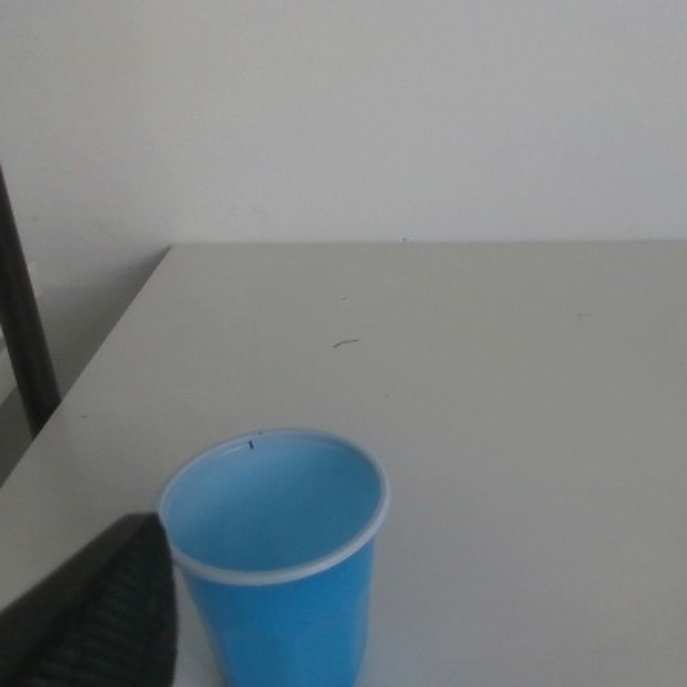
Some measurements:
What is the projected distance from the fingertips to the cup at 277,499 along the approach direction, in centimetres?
About 16.3 cm.
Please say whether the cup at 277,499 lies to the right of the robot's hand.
No.
